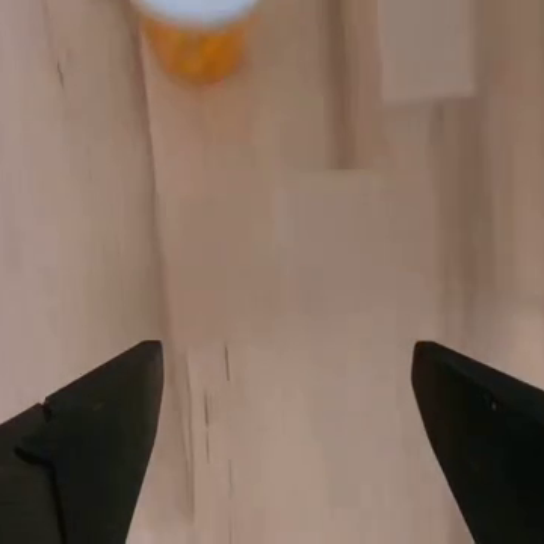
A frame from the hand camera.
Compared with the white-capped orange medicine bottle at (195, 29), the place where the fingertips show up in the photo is lower.
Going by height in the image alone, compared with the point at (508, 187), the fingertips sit lower.
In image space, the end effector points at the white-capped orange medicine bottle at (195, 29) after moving up.
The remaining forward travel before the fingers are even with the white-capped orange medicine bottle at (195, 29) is 0.058 m.
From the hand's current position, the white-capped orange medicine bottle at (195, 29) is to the left.
